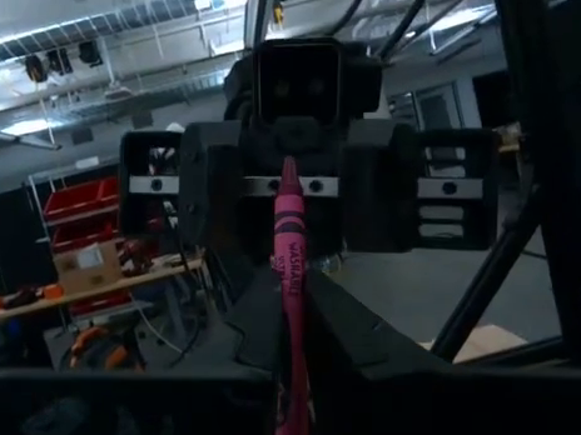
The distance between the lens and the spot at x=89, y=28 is 318 centimetres.
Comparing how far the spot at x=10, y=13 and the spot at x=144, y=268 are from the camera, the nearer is the spot at x=144, y=268.
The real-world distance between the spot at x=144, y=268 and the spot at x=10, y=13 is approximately 238 centimetres.
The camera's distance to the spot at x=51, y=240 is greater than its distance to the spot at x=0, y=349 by 117 centimetres.
